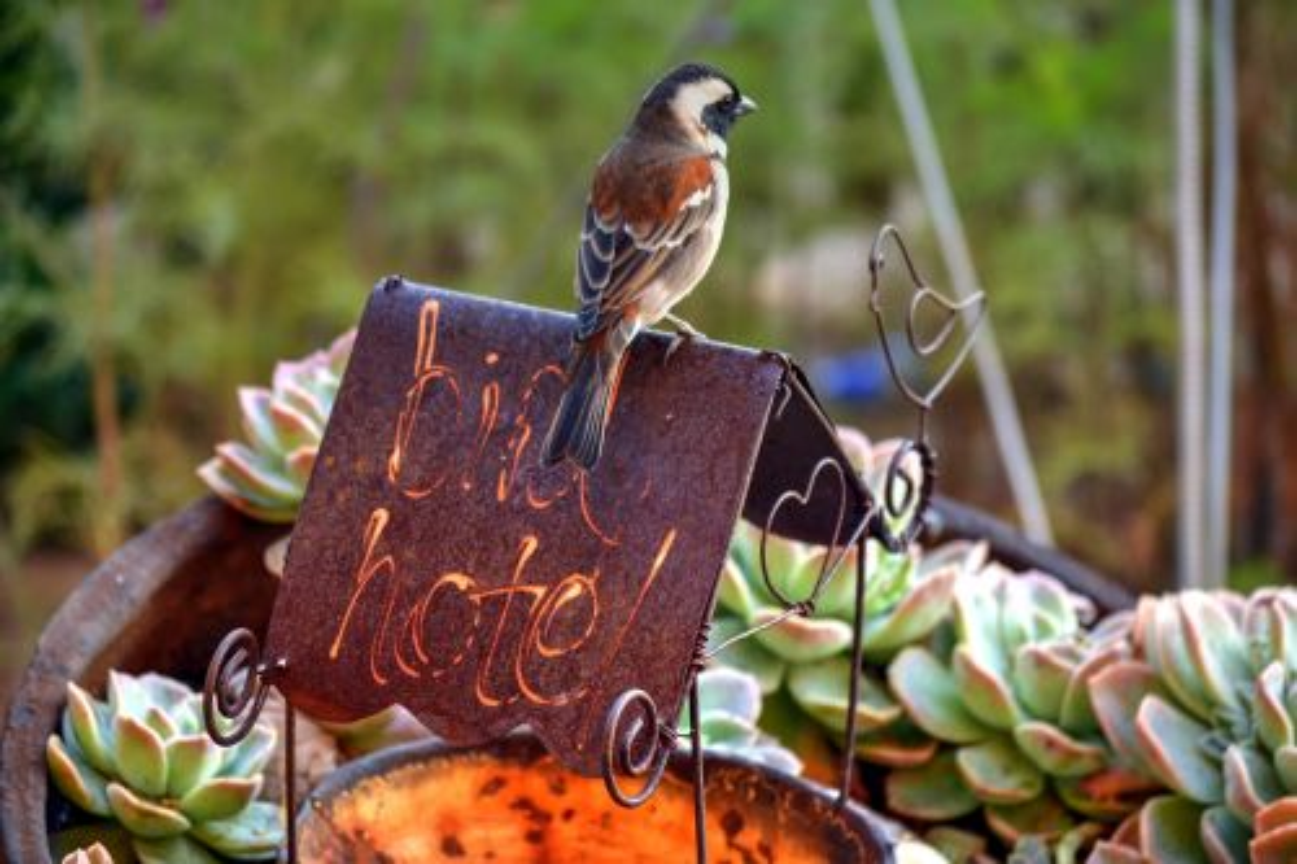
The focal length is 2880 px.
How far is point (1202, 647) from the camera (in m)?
1.195
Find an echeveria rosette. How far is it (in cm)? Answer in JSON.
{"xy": [1010, 714], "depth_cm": 123.3}
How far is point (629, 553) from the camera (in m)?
1.022
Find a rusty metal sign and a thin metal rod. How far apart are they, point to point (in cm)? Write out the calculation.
Rusty metal sign: pixel (530, 538), depth ≈ 104.2 cm
Thin metal rod: pixel (854, 678), depth ≈ 111.5 cm
Gap in the image plane ≈ 13.5 cm
Depth gap = 111.5 - 104.2 = 7.3 cm
Straight-line distance = sqrt(gap in the image plane^2 + depth gap^2) = sqrt(13.5^2 + 7.3^2) = 15.3 cm
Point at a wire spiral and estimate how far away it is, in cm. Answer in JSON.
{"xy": [634, 748], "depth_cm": 100.7}
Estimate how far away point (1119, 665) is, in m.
1.216
